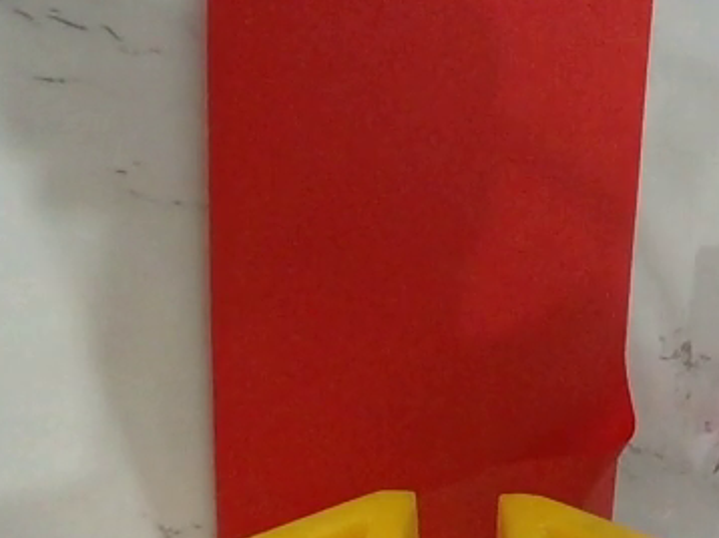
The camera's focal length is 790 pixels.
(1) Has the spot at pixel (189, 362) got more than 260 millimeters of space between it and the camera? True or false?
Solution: false
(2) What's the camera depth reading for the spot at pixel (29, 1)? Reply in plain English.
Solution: Relative to the camera, the spot at pixel (29, 1) sits at a depth of 98 millimeters.
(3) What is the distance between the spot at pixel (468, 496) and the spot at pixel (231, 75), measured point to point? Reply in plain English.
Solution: Measured point to point, the spot at pixel (468, 496) and the spot at pixel (231, 75) are 90 millimeters apart.
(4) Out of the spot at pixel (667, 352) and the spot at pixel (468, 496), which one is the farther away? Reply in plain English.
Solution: For the spot at pixel (667, 352) versus the spot at pixel (468, 496), the deeper object is the spot at pixel (667, 352).
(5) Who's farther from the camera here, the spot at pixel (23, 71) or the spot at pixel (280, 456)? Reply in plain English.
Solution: Seen from the camera, of the spot at pixel (23, 71) and the spot at pixel (280, 456) the further one is the spot at pixel (280, 456).
